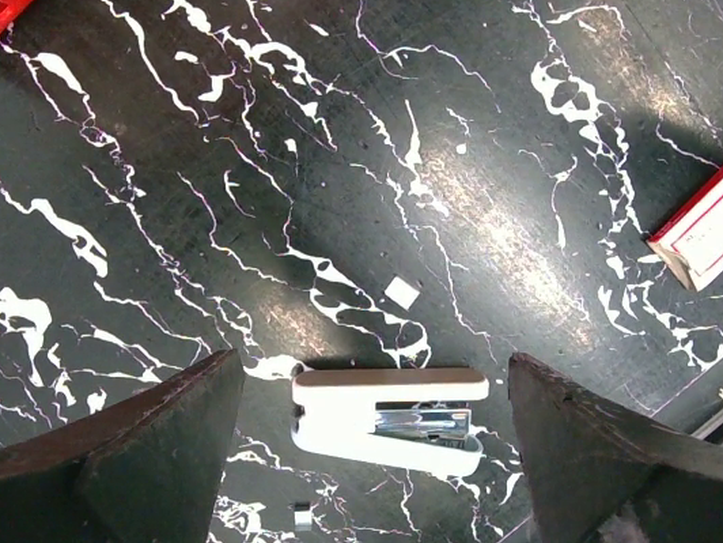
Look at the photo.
Measure how much further back the point at (120, 290) is relative to the point at (165, 474). Answer: It's 19.5 centimetres farther away.
depth from camera for the point at (228, 496) Answer: Maybe 30.9 centimetres.
Determine the distance from the point at (120, 290) to the point at (165, 474). Answer: approx 21.9 centimetres
how far away is the point at (143, 178) from the camera in this shot Answer: Around 28.5 centimetres.
Estimate how far from the lens the point at (50, 11) is. Answer: Its depth is about 27.3 centimetres.
